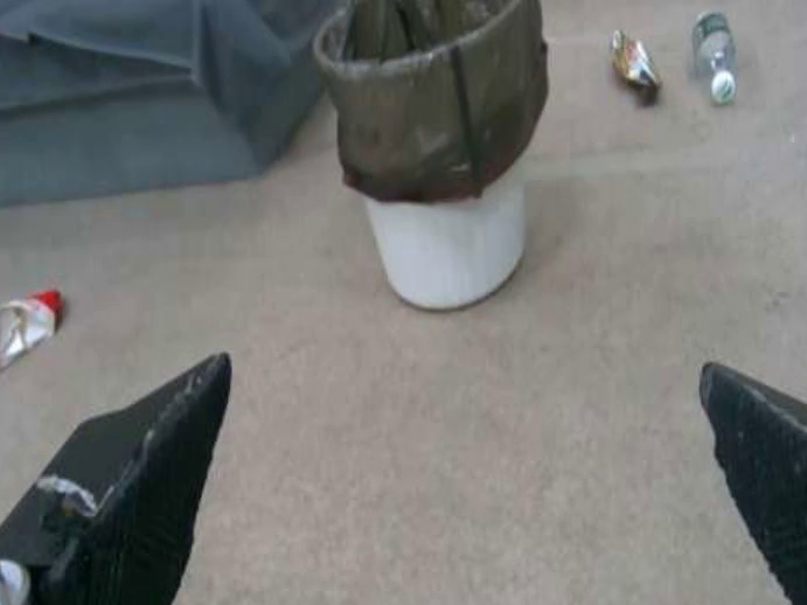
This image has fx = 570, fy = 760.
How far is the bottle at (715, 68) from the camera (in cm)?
87.6
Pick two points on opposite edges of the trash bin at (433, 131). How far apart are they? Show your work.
True span ~ 23.0 cm
Opposite edges: (338, 143), (538, 118)
Span in pixels = sqrt((538 - 338)**2 + (143 - 118)**2) = 202 px
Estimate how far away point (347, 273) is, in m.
0.863
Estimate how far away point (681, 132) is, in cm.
87.8
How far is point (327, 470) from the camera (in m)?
0.635
